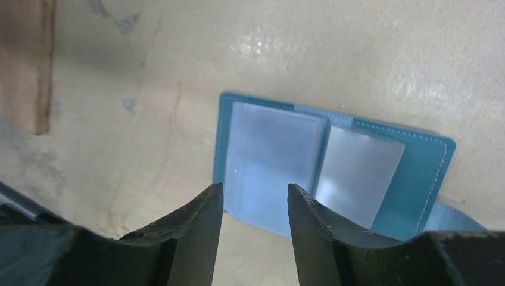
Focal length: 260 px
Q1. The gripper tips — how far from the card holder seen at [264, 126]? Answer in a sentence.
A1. The gap between the jaw tips and the card holder seen at [264, 126] is about 0.060 meters.

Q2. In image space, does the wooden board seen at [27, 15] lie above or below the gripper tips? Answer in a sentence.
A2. In the shot, the wooden board seen at [27, 15] is above the gripper tips.

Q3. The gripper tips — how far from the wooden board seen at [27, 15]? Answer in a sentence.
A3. The gap between the jaw tips and the wooden board seen at [27, 15] is about 0.280 meters.

